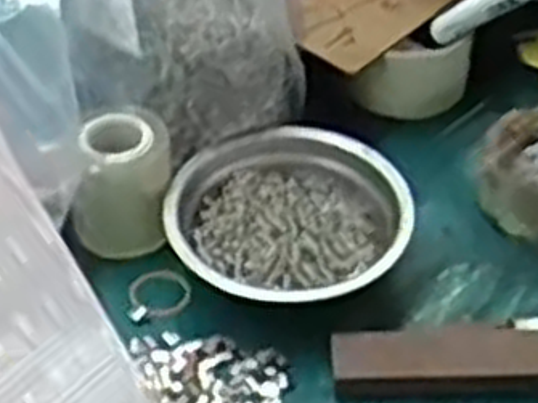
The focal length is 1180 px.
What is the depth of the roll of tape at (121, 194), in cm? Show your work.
Edge pixels: (132, 108), (116, 261)
True span ≈ 8.5 cm
Span in the image = sqrt((132 - 116)^2 + (261 - 108)^2) = 154 px
Depth = focal length * true span / span in the image = 1180 * 8.5 / 154 = 65.1 cm
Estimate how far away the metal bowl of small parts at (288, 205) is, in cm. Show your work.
Edge pixels: (161, 215), (415, 215)
True span ≈ 13.8 cm
Span in the image = 415 - 161 = 254 px
Depth = focal length * true span / span in the image = 1180 * 13.8 / 254 = 64.1 cm
